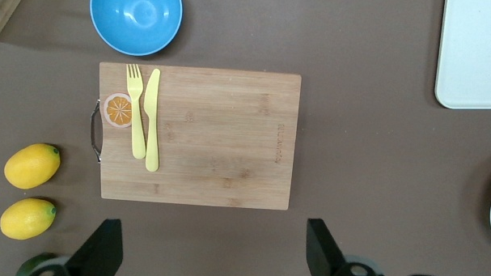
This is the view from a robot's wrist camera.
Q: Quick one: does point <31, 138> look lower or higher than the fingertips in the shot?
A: higher
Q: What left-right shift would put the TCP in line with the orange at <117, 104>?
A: left: 182 millimeters
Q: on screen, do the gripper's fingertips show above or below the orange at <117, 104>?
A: below
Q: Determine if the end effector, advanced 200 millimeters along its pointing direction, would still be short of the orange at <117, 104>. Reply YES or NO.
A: YES
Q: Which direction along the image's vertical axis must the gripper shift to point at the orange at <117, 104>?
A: up
